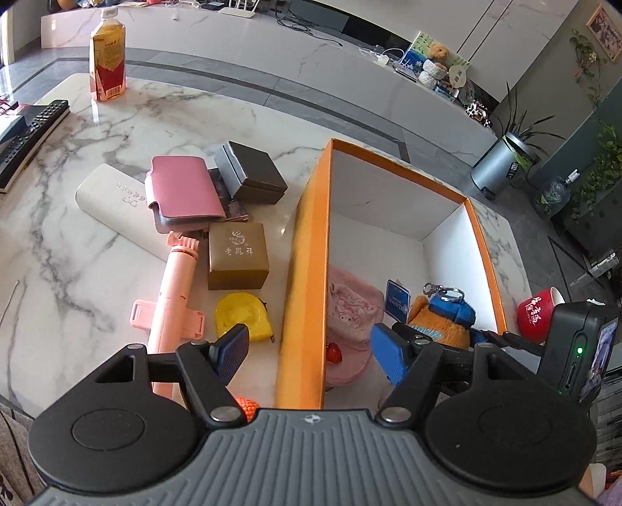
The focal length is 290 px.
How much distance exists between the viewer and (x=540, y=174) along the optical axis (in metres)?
1.83

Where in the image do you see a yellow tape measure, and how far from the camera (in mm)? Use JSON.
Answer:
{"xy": [241, 315], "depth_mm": 262}

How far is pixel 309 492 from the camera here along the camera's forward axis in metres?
0.04

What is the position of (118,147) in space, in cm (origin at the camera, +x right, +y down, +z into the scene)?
(-27.8, -16.2, 32.7)

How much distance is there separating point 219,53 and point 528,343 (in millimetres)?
1774

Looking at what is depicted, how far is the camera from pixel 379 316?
0.29 m

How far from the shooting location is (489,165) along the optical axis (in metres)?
1.48

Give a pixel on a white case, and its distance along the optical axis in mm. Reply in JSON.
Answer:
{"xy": [113, 202], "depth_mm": 258}

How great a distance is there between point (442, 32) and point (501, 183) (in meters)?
1.00

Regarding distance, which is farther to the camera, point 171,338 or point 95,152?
point 95,152

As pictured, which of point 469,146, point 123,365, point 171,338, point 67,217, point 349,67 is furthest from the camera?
point 469,146

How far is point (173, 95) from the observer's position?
0.42 metres

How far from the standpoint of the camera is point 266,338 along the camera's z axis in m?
0.27

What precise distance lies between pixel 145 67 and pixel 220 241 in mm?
1503

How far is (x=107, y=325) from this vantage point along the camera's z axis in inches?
8.80

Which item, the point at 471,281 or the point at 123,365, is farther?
the point at 471,281

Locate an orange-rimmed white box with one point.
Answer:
(307,234)

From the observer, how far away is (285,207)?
37.6 centimetres

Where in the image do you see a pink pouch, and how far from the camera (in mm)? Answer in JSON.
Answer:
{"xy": [350, 304], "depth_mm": 282}

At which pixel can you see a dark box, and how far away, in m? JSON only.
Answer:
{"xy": [253, 171], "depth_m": 0.315}

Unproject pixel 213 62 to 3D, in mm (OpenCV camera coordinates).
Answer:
(-547, -1102, 1278)

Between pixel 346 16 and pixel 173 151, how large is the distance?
1.62 metres

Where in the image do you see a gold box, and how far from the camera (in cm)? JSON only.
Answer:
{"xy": [238, 255], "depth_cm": 26.6}
